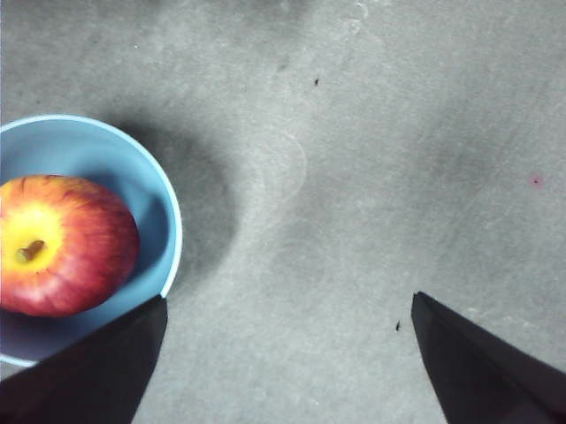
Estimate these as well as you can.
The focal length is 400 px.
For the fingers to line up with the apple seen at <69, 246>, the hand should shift 10.0 cm left.
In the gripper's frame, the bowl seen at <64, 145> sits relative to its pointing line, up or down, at 2.7 cm up.
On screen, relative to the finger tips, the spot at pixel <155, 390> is lower.
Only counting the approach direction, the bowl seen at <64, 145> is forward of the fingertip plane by 11.1 cm.
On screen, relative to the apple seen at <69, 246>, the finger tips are lower.
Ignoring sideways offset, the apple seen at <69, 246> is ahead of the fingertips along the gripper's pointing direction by 5.8 cm.
